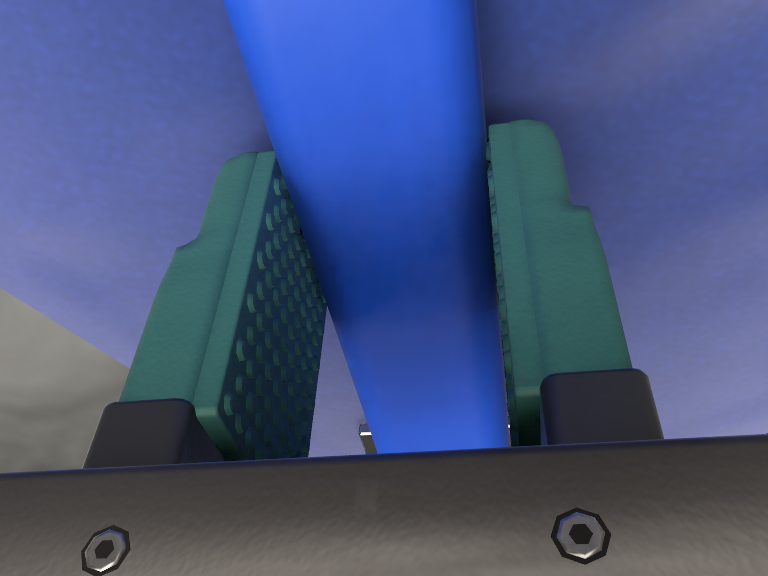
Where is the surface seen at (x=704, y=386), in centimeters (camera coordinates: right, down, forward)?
(8.0, 2.5, 17.8)

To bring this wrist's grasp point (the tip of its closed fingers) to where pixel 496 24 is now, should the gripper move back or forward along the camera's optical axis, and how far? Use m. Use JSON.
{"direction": "back", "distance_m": 0.021}

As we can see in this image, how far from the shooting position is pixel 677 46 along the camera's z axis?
0.363 ft

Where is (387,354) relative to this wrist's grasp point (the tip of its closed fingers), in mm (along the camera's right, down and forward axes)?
(-2, 26, 12)

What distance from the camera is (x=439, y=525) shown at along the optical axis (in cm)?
6.3

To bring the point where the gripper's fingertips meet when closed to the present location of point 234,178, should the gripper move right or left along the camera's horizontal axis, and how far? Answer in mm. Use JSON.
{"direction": "left", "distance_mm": 27}

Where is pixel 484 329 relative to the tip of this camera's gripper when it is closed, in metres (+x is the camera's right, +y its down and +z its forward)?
(0.017, 0.020, 0.008)

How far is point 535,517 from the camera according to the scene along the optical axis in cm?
6.2

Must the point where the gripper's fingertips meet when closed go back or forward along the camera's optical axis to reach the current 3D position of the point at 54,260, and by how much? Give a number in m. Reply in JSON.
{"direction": "forward", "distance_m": 0.023}

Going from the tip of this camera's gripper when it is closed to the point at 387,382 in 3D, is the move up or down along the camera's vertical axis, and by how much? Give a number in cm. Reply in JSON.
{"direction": "down", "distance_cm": 3.2}

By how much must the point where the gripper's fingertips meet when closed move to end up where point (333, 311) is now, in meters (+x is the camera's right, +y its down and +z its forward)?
(-0.012, 0.017, 0.007)

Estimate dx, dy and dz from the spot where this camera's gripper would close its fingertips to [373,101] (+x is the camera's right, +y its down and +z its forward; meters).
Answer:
(-0.004, -0.014, -0.031)

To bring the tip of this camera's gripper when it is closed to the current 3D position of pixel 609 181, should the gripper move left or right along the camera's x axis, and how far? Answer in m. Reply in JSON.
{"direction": "right", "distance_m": 0.039}

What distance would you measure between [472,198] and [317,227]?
0.085ft

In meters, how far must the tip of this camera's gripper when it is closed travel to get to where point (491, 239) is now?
0.017

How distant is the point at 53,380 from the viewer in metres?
0.190

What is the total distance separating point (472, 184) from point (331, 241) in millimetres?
26

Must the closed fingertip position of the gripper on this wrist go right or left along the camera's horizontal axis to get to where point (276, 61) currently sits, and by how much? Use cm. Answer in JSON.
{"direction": "left", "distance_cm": 1.7}

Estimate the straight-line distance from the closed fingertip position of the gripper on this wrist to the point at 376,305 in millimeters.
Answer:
16

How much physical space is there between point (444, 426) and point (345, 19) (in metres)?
0.098
